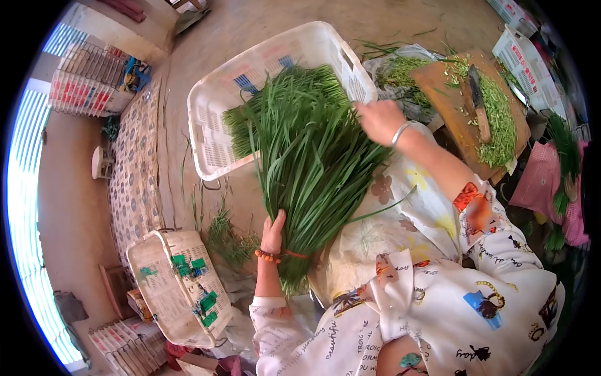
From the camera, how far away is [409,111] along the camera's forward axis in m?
0.728

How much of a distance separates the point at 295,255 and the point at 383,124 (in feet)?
1.035

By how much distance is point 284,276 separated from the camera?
41.7 centimetres

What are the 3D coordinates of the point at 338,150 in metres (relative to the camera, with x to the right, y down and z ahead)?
(0.072, -0.081, 0.382)

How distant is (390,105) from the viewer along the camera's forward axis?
1.005 feet

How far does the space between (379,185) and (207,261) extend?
1.103 metres

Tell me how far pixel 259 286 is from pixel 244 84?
872 millimetres

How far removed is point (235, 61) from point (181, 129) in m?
0.850

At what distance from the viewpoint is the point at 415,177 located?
375 millimetres

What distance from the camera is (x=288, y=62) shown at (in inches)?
29.61

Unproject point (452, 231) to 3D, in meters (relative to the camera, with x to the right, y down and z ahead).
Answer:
(0.311, 0.085, 0.302)

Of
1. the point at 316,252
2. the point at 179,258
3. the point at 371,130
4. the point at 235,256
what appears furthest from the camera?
the point at 235,256

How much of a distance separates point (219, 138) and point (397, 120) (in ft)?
2.615

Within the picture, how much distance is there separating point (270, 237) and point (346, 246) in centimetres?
16.3

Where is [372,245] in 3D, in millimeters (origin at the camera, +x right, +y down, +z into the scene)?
(133, 105, 342)

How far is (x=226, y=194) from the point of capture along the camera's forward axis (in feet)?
3.457

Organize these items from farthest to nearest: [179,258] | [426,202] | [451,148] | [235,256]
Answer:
1. [235,256]
2. [179,258]
3. [451,148]
4. [426,202]

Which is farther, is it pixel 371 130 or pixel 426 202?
pixel 426 202

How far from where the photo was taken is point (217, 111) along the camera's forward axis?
87.9cm

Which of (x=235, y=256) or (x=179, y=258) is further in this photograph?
(x=235, y=256)

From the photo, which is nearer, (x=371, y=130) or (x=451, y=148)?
(x=371, y=130)

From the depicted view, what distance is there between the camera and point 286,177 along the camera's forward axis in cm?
37.3

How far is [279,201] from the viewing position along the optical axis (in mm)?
386
